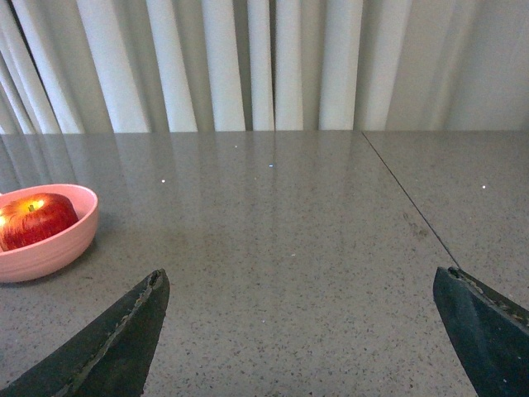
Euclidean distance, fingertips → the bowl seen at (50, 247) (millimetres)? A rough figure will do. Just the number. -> 279
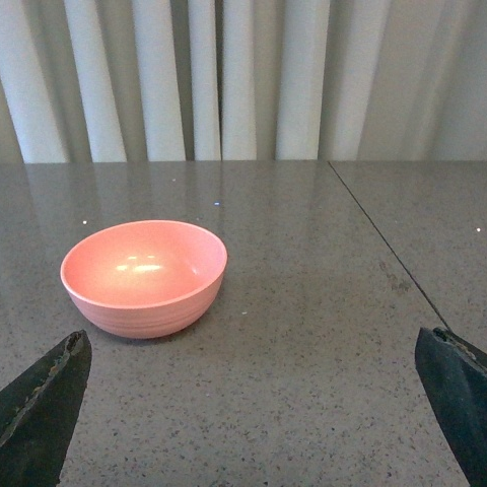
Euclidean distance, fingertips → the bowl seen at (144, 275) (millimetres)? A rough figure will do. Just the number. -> 298
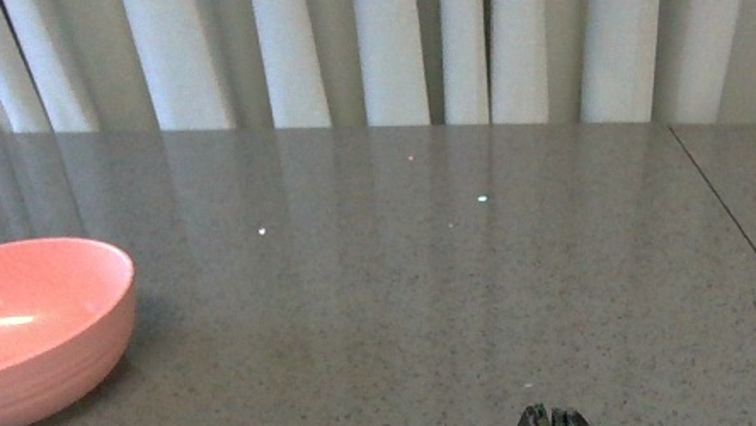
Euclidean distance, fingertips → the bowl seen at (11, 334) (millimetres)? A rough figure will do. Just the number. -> 393
